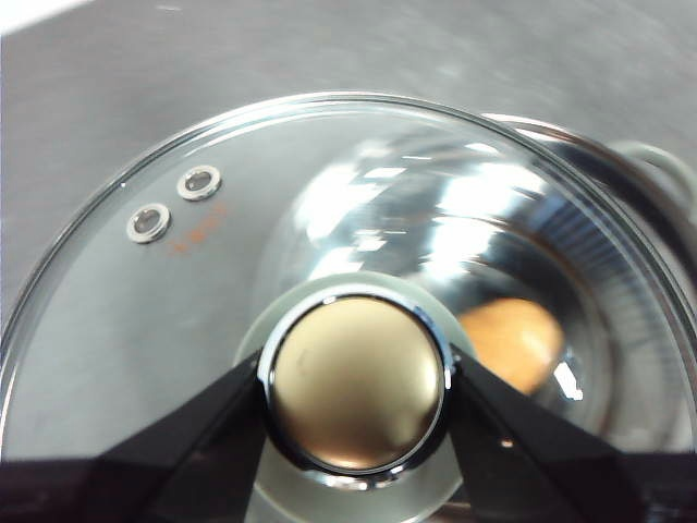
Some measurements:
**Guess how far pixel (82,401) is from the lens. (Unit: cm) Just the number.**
16.2

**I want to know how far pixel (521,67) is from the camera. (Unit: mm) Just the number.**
494

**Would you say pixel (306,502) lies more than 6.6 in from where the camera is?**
no

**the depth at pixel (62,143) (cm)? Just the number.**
45.2

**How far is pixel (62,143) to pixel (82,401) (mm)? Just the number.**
374

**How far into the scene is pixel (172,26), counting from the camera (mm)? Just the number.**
511

